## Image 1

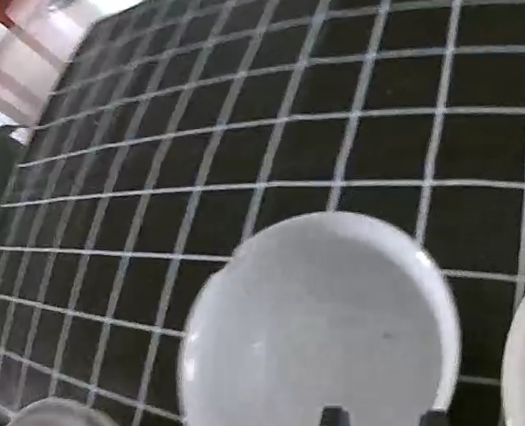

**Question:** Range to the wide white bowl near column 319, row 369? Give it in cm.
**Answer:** 21 centimeters

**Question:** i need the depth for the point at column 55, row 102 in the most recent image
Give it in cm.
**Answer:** 54 centimeters

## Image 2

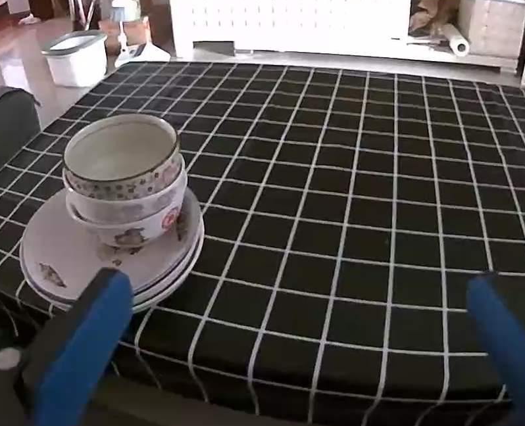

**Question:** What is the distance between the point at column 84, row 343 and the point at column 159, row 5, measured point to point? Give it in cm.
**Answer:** 245 centimeters

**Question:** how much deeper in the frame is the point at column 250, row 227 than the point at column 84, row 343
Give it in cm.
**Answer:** 34 centimeters

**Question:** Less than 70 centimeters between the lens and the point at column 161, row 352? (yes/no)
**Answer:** yes

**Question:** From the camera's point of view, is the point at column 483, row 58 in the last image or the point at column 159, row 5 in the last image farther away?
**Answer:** the point at column 159, row 5 in the last image

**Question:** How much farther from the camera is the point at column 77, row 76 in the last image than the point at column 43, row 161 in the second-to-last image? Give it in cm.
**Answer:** 124 centimeters

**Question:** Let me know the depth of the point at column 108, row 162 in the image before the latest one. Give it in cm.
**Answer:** 41 centimeters

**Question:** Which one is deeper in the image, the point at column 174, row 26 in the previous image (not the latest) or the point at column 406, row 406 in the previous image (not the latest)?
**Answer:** the point at column 174, row 26 in the previous image (not the latest)

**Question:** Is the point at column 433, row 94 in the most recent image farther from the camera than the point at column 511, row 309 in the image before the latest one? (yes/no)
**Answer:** yes

